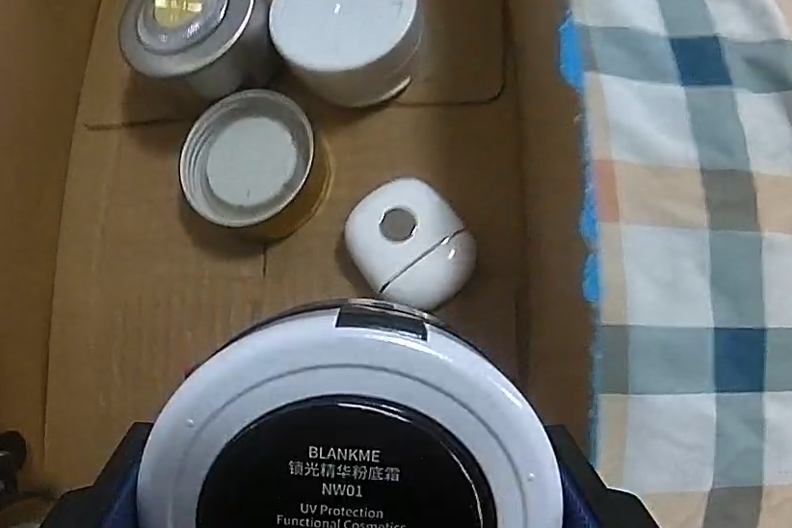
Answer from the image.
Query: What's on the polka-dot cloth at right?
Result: The cloth is checked, not polka-dot.
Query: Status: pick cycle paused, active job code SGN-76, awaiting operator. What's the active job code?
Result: The active job code is SGN-76.
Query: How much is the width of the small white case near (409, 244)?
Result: 4.6 centimeters
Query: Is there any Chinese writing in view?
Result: Yes, there is.
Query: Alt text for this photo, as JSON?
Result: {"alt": "Wrist-camera view of a gripper holding a round cosmetic item above a cardboard box with small containers inside"}
